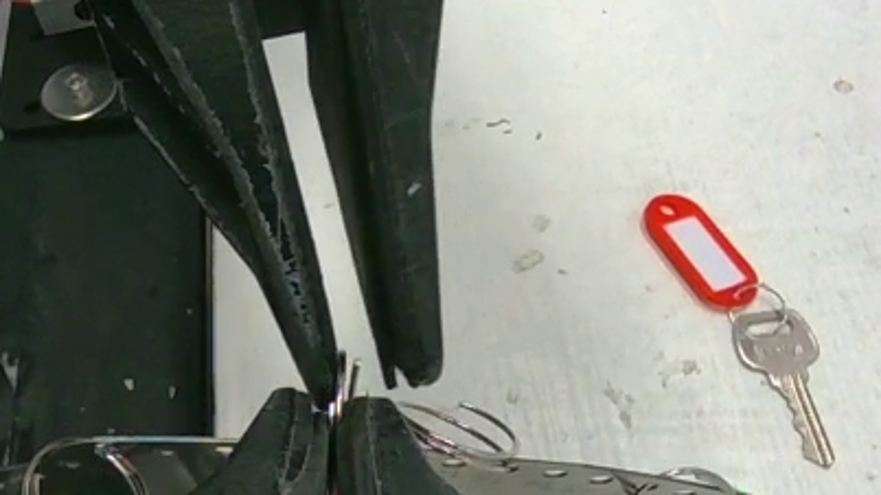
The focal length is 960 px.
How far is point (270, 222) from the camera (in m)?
0.136
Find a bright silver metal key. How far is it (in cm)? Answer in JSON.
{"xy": [772, 340], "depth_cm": 30.3}
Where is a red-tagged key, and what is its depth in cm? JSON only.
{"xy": [715, 270], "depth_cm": 31.6}
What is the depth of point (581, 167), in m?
0.345
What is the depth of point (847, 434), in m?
0.286
